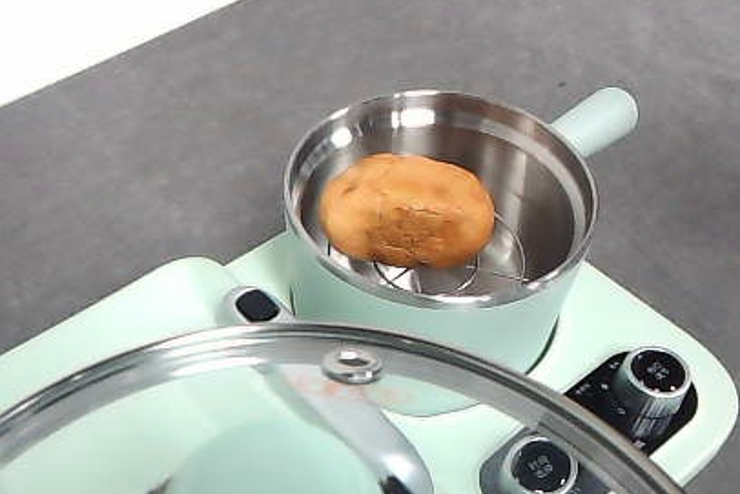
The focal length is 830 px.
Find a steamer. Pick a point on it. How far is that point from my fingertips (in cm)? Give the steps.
Where the fingertips would meet: at (274, 479), depth ≈ 13.3 cm
Steamer: at (443, 219), depth ≈ 42.7 cm
Forward = object depth - fingertip depth = 42.7 - 13.3 = 29.4 cm
Right of the fingertips ≈ 8.7 cm
Down from the fingertips ≈ -7.5 cm
Straight-line distance = √(forward² + right² + down²) = √(29.4² + 8.7² + (-7.5)²) = 31.6 cm
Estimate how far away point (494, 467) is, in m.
0.41
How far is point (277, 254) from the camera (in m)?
0.52
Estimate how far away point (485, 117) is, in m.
0.46
